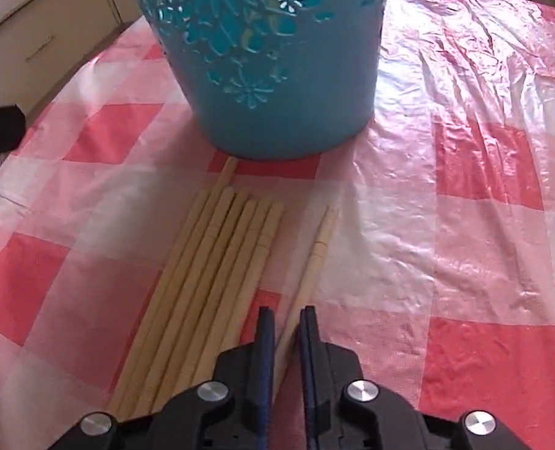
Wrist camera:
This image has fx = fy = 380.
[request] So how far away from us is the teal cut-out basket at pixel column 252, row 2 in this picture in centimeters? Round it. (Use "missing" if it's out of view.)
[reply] About 11 cm
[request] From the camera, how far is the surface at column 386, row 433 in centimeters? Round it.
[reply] About 6 cm
